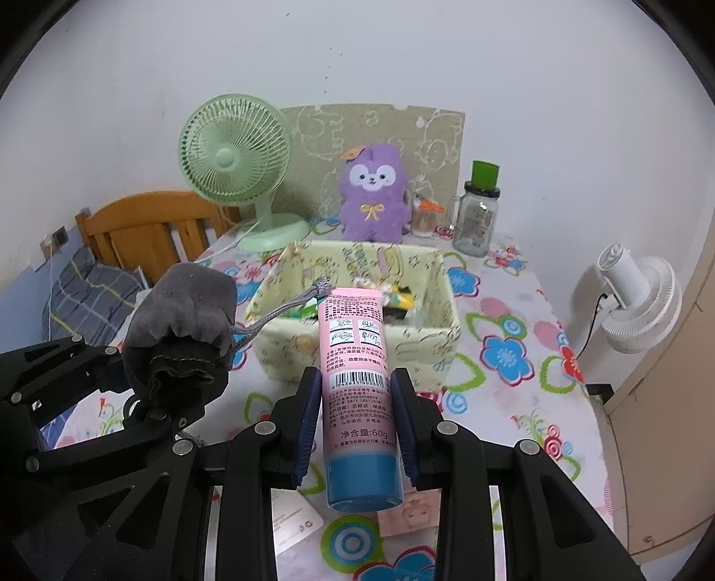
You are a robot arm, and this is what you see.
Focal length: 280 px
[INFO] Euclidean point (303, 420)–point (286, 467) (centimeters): 1.9
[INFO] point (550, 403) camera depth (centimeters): 25.7
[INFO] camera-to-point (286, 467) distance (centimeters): 6.6
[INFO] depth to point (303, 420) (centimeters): 8.3
